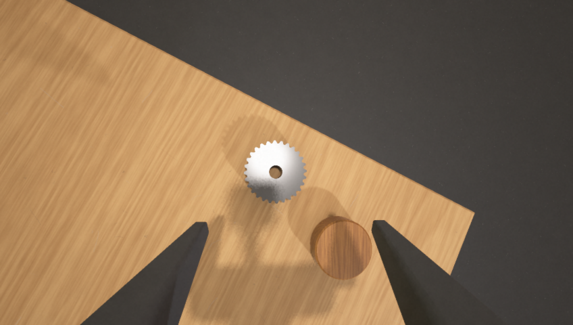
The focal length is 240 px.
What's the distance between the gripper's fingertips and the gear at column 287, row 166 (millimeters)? 76 mm.
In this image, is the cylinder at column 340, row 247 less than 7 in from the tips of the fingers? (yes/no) Yes.
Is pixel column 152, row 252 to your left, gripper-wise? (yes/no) Yes.
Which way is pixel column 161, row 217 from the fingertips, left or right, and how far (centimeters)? Left: 11.2 cm.
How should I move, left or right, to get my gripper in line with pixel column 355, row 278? Right.
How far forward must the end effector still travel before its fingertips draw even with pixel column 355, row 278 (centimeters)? 4.4 cm.
